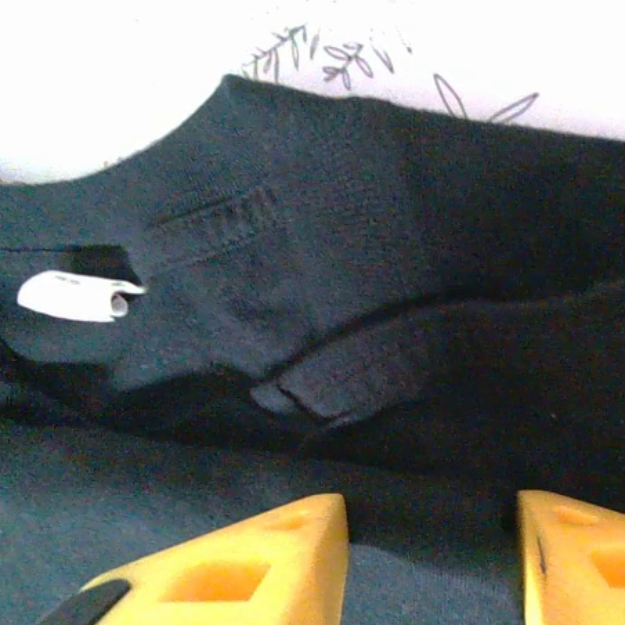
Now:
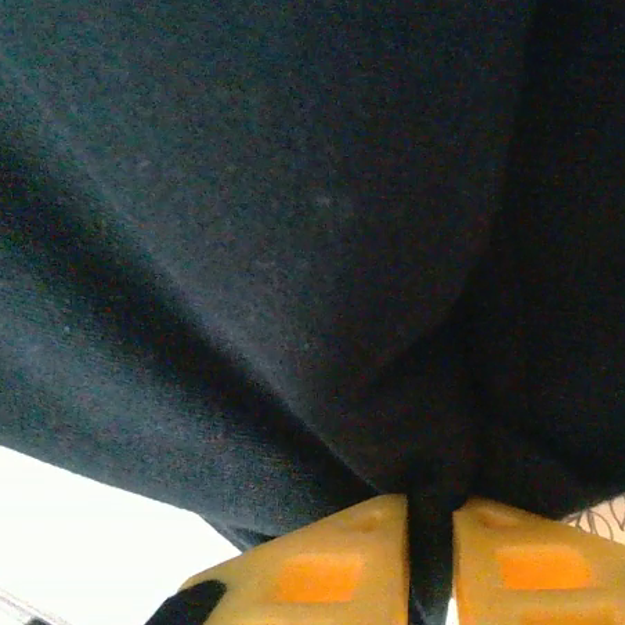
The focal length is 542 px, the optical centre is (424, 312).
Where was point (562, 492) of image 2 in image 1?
moved
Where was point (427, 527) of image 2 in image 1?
moved
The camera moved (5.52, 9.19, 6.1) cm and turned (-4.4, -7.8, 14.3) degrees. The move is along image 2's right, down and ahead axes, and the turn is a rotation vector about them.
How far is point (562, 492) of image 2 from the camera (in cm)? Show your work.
Same point in image 1: it moved, so can't triangulate
Estimated depth ≈ 7.8 cm
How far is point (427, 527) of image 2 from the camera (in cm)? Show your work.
Same point in image 1: it moved, so can't triangulate
Estimated depth ≈ 8.4 cm
